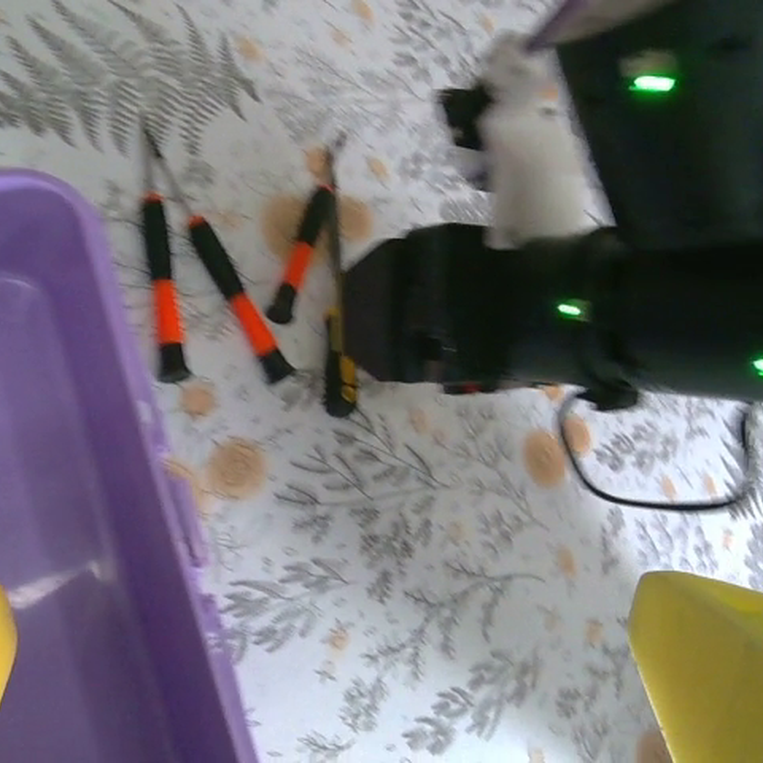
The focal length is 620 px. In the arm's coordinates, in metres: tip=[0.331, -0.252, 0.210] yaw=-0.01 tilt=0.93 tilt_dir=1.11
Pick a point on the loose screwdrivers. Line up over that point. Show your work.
Loose screwdrivers: at (232, 302)
Where the gripper would land: (83, 611)
Offset right in the image ~ 0.056 m
Offset up in the image ~ 0.148 m
Image right, in the arm's axes = (cos(yaw), sin(yaw)) = (cos(-0.01), sin(-0.01)) = (1.000, -0.010)
Image up, in the arm's axes = (-sin(yaw), cos(yaw)) = (0.010, 1.000)
Move = offset right * image right + offset up * image up = 0.056 * (1.000, -0.010) + 0.148 * (0.010, 1.000) = (0.057, 0.147) m
Goal = tip + move = (0.331, -0.252) + (0.057, 0.147) = (0.388, -0.105) m
Distance to move = sqrt(0.057**2 + 0.147**2) = 0.158 m
Lined up to begin with (within 0.02 m)? 0.158 >= 0.02, so no
